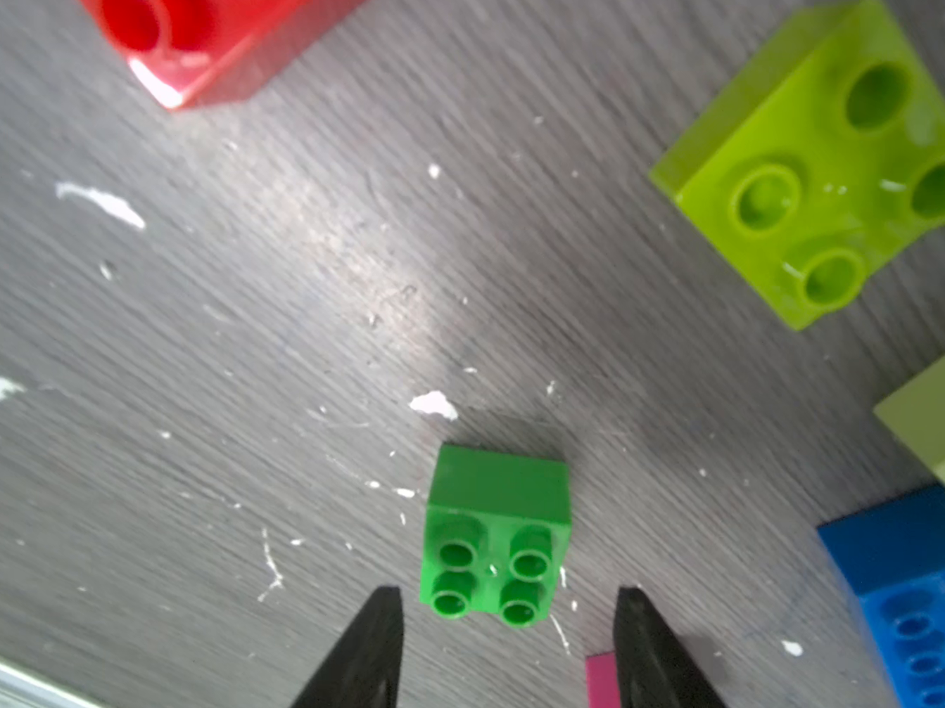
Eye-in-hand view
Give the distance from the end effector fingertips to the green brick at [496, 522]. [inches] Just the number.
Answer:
0.7
